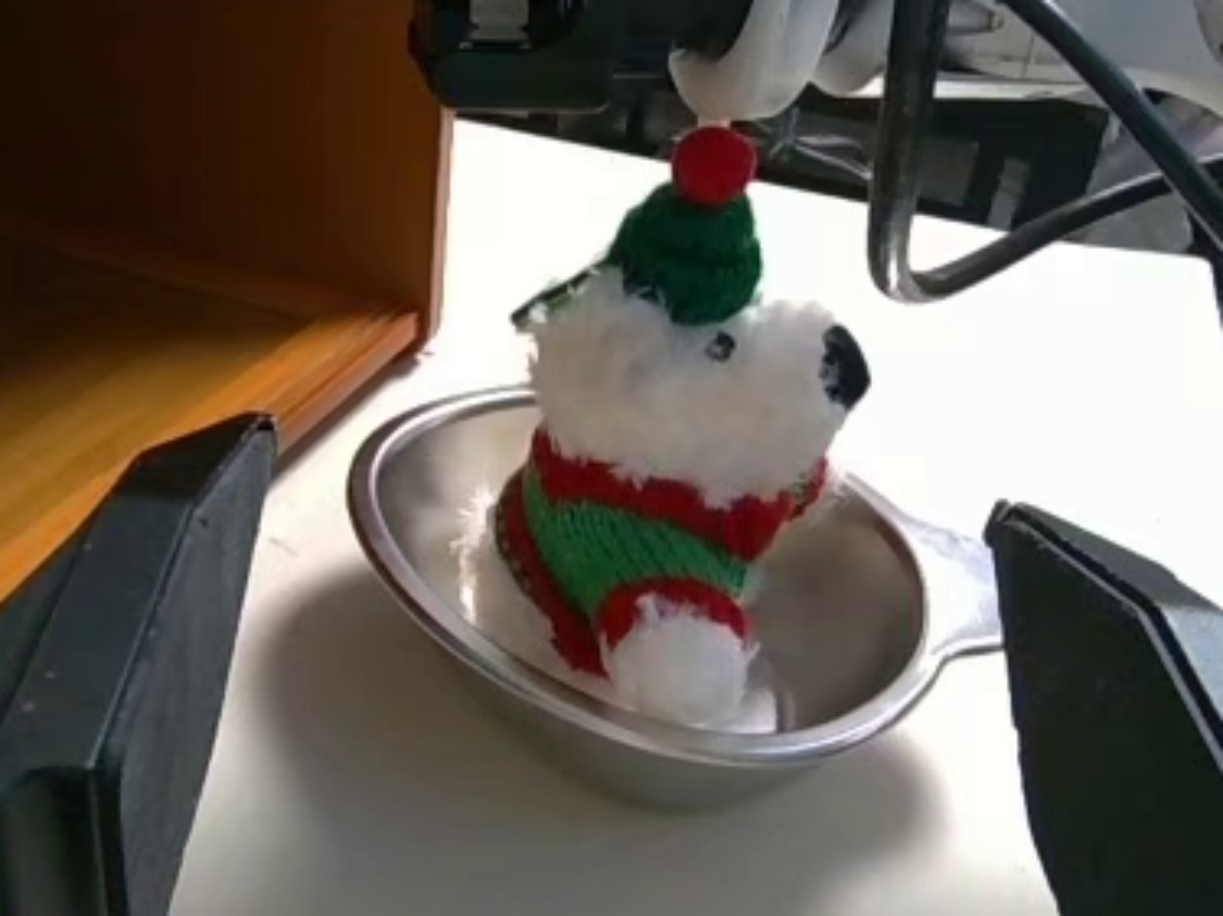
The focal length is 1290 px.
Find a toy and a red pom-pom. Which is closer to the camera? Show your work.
Toy: pixel (696, 402), depth ~ 24.5 cm
Red pom-pom: pixel (715, 161), depth ~ 20.4 cm
Compare the depths: 20.4 < 24.5
Answer: red pom-pom
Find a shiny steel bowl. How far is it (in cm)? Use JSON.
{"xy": [869, 598], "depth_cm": 29.8}
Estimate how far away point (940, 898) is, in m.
0.259
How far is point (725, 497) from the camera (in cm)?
25.8
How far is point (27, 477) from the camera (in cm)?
31.1
